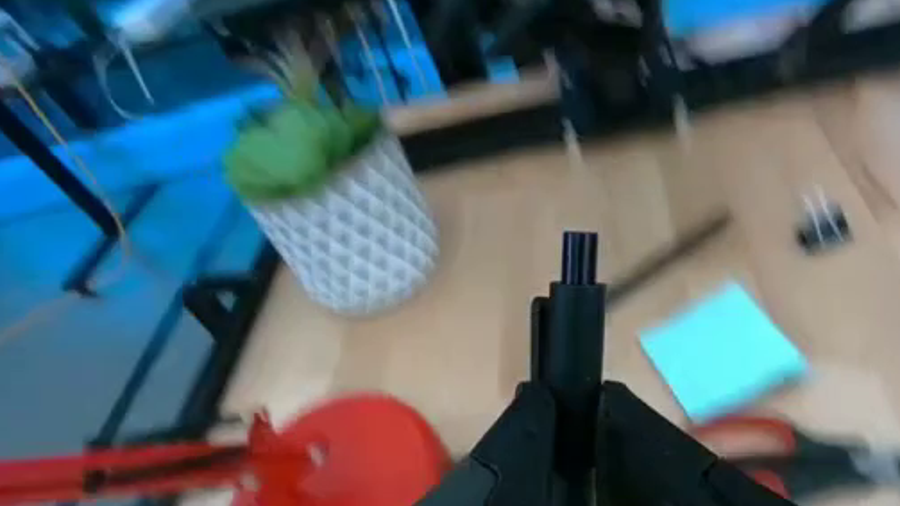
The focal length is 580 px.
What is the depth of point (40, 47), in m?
1.823
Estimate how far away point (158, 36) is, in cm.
170.9
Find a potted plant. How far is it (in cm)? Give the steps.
Location: (321, 174)
Edge pixels: (274, 107), (409, 296)
Apparent span = sqrt((409 - 274)**2 + (296 - 107)**2) = 232 px
Real span ~ 18.0 cm
Distance from the camera = focal length * real span / apparent span = 580 * 18.0 / 232 = 45.0 cm
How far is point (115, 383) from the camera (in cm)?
196.1
